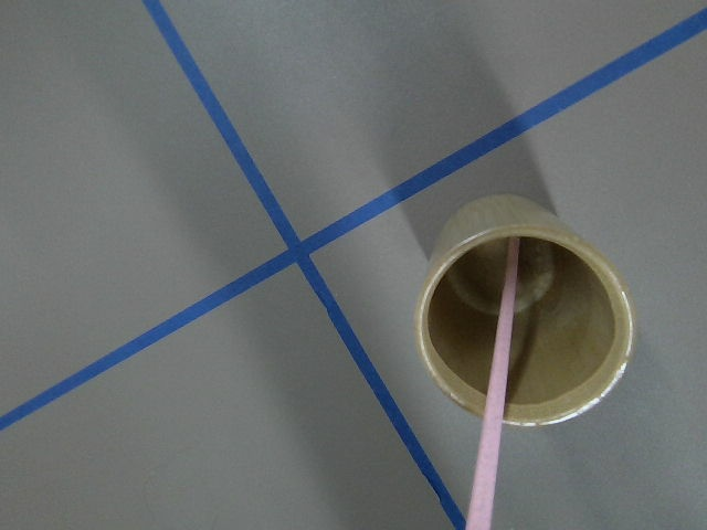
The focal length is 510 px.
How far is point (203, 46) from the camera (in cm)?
32.2
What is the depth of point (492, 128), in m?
0.300
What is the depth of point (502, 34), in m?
0.288
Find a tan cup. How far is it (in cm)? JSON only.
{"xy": [572, 322], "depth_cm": 24.3}
